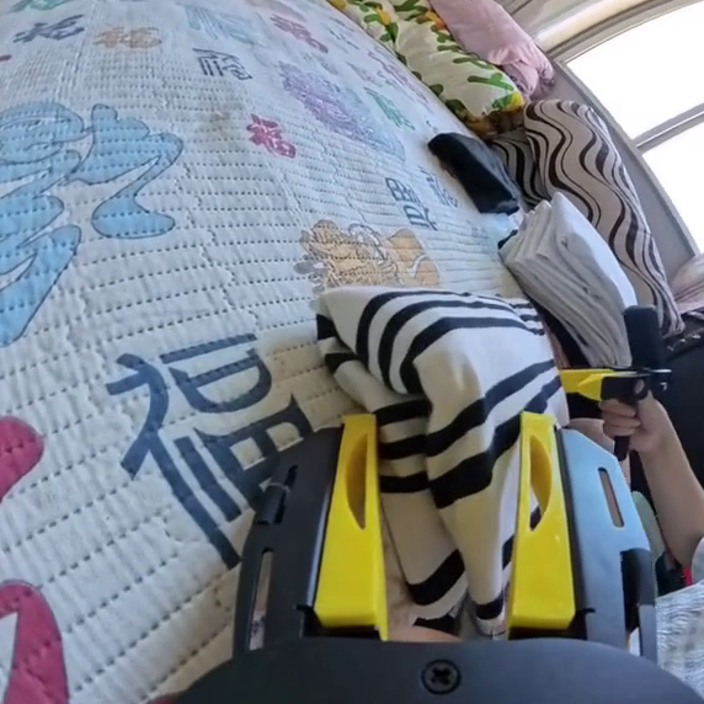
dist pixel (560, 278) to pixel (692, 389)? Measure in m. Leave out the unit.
0.83
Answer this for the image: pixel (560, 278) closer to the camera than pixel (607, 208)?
Yes.
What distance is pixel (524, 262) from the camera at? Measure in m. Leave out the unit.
0.52
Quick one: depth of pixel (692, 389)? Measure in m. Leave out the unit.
0.76
